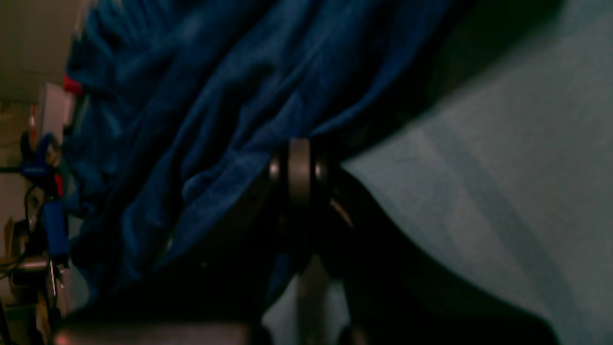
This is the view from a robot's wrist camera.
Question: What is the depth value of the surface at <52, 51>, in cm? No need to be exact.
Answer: roughly 54 centimetres

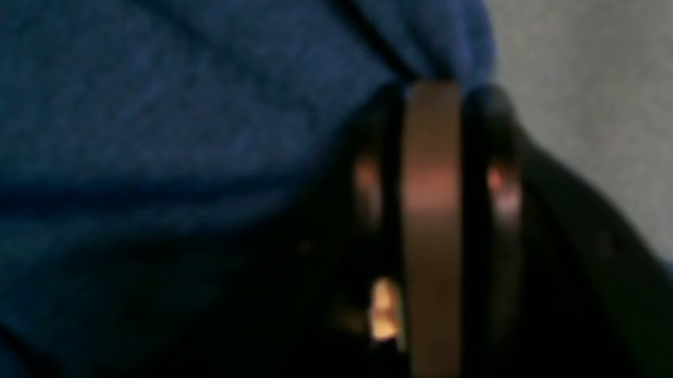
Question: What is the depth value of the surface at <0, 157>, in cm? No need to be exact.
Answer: roughly 14 centimetres

